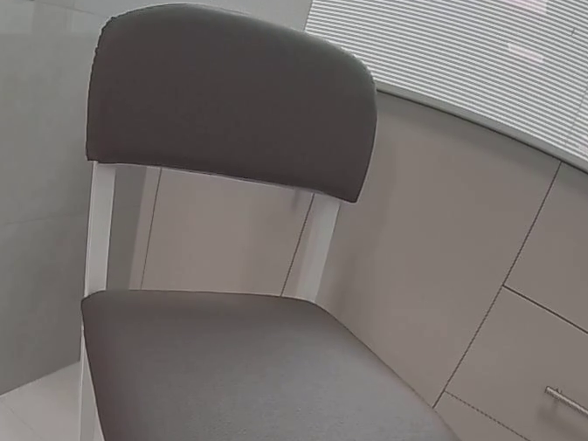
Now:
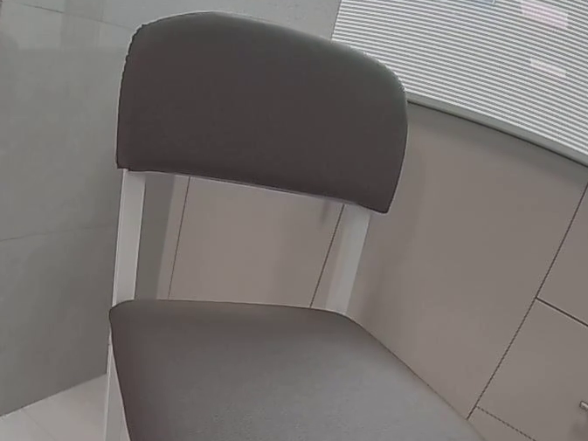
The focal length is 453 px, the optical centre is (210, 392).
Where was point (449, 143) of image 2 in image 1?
[420, 133]
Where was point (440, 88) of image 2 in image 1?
[414, 75]
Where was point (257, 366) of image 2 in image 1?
[226, 356]
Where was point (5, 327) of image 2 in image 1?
out of view
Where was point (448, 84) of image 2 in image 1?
[423, 70]
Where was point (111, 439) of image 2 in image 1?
[86, 427]
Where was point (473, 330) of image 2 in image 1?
[441, 317]
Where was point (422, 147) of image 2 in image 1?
[393, 137]
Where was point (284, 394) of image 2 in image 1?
[252, 383]
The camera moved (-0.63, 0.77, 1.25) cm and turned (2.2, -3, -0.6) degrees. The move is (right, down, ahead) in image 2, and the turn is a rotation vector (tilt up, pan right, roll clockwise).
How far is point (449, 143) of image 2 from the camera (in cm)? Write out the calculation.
Match in image 1: (420, 133)
Lens distortion: too large to triangulate
Depth: about 63.7 cm
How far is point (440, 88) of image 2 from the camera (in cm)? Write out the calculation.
Match in image 1: (414, 75)
Lens distortion: too large to triangulate
Depth: about 101.6 cm
